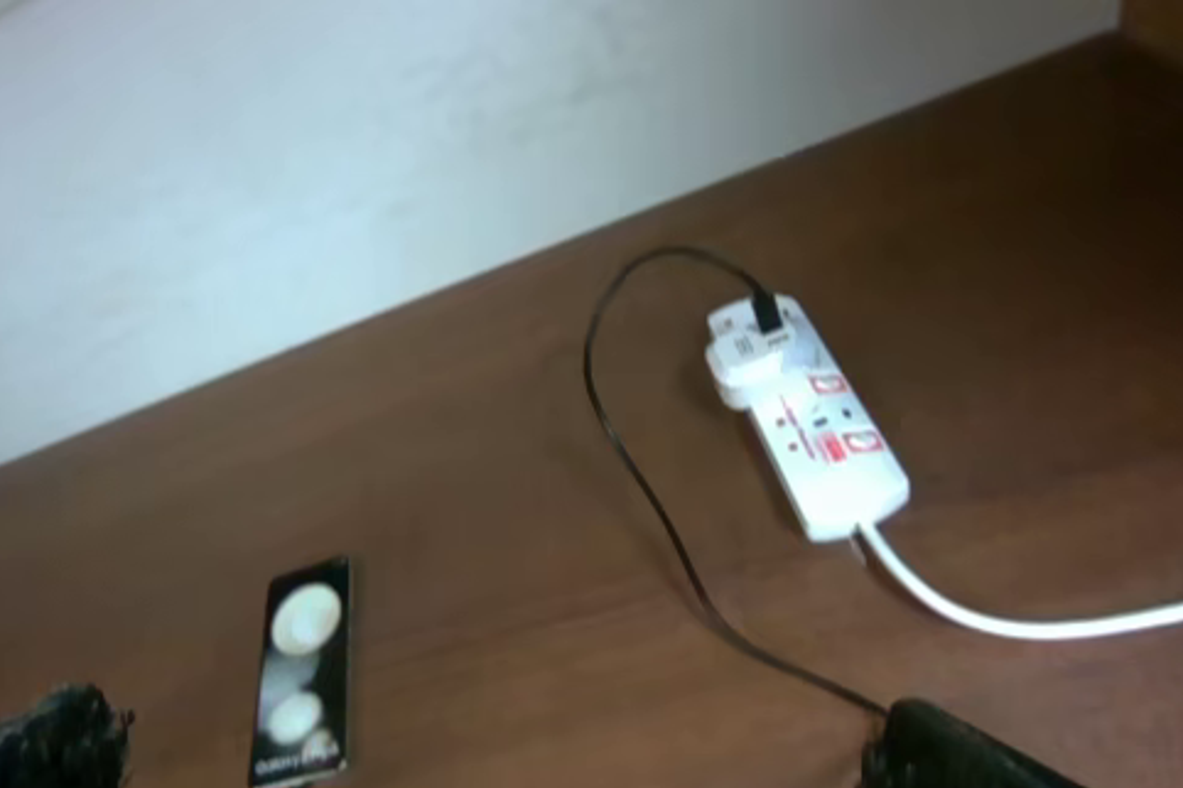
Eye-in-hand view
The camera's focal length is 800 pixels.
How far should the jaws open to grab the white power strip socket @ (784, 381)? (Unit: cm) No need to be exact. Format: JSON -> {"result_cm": 7}
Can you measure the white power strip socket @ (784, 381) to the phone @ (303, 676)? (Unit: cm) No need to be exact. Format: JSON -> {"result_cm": 38}
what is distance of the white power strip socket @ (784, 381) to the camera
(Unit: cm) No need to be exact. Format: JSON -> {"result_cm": 53}
